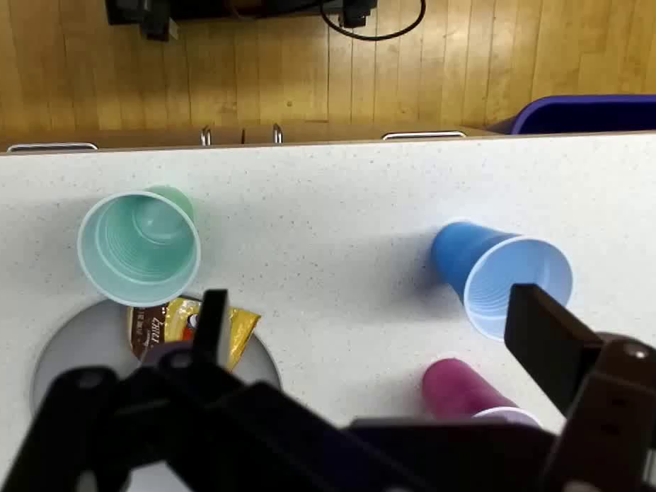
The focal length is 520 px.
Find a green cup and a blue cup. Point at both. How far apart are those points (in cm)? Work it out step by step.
Green cup: at (139, 241), depth ≈ 49.6 cm
Blue cup: at (526, 259), depth ≈ 46.4 cm
Offset across the image ≈ 35.5 cm
Depth offset = 49.6 − 46.4 = 3.2 cm
Distance = √(offset across the image² + depth offset²) = √(35.5² + 3.2²) = 35.6 cm
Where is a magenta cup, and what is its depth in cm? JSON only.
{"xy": [460, 395], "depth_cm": 48.7}
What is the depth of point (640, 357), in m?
0.112
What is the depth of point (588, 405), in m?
0.087
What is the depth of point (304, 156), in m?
0.494
